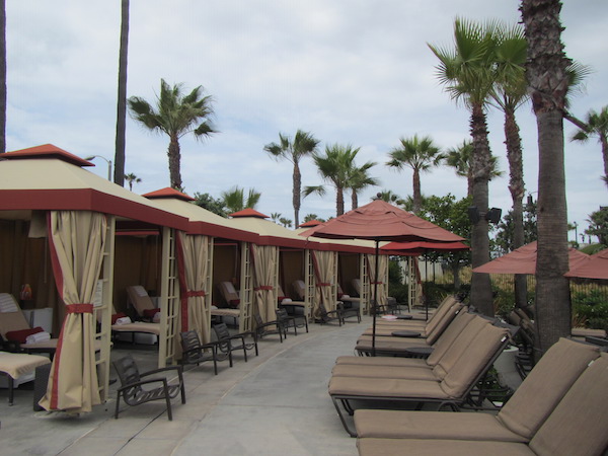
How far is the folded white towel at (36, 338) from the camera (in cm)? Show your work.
Edges: (25, 339), (50, 335)
Actual size ≈ 38.0 cm
Apparent size = √((50 - 25)² + (339 - 335)²) = 25 px
Focal length ≈ 480 px
Distance = focal length × actual size / apparent size = 480 × 38.0 / 25 = 729.6 cm
